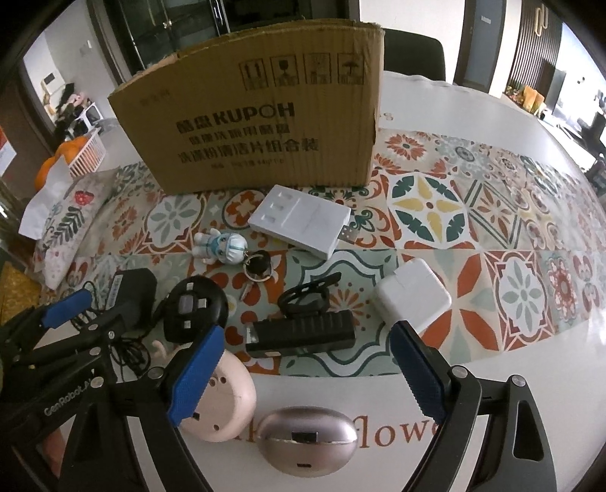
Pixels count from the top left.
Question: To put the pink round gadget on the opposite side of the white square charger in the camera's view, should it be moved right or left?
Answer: right

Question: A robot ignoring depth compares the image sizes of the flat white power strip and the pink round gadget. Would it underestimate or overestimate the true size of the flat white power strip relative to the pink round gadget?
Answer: underestimate

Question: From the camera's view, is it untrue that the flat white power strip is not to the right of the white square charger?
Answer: no

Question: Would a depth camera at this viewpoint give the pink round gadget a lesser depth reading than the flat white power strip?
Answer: yes

